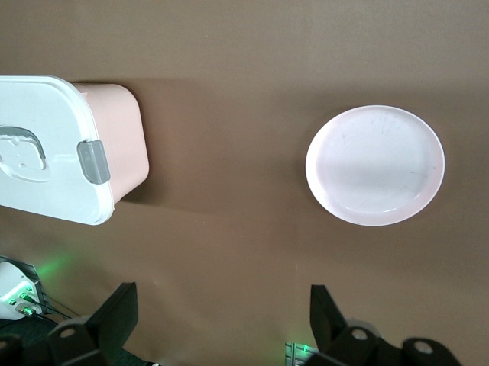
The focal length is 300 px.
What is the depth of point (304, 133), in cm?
45.5
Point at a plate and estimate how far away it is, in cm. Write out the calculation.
Location: (376, 158)
Edges: (375, 105), (375, 225)
Size in the image = 225 - 105 = 120 px
Physical size: about 18.1 cm
Depth = focal length * physical size / size in the image = 300 * 18.1 / 120 = 45.2 cm
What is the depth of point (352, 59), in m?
0.392
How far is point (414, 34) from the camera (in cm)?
35.8
